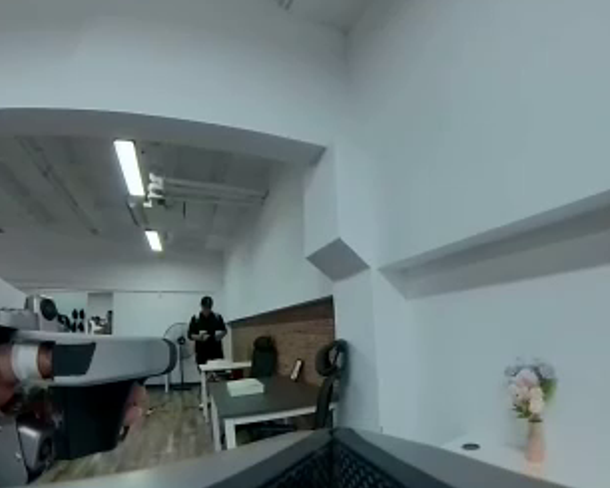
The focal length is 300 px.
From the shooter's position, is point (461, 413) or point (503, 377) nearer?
point (503, 377)

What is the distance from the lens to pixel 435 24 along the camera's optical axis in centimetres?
109.1

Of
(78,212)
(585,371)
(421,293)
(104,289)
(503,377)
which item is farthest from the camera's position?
(104,289)

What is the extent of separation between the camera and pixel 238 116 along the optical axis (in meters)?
1.453

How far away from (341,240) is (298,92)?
893mm

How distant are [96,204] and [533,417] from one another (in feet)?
21.018

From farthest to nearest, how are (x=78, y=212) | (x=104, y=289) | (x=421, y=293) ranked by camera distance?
(x=104, y=289) → (x=78, y=212) → (x=421, y=293)

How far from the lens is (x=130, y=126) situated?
1.373 meters

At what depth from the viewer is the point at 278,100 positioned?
155.9 cm

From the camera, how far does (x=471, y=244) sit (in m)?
0.965

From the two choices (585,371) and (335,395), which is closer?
(585,371)

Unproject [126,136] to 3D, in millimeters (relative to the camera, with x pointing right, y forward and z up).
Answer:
(-925, 1449, 571)

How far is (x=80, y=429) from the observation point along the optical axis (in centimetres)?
16.2

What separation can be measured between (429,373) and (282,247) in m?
2.110

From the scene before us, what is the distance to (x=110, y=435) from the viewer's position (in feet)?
0.568

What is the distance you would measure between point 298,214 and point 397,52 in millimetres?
1644

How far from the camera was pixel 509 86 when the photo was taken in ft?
2.532

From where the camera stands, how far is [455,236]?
0.946 m

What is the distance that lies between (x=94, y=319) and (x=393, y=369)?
716.7 cm

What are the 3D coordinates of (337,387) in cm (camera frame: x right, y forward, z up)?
(17.7, 157.3, -81.7)

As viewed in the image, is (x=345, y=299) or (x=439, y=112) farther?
(x=345, y=299)

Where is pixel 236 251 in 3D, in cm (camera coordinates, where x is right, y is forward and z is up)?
(-124.8, 542.5, -13.2)

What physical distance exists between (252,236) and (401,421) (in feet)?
11.525
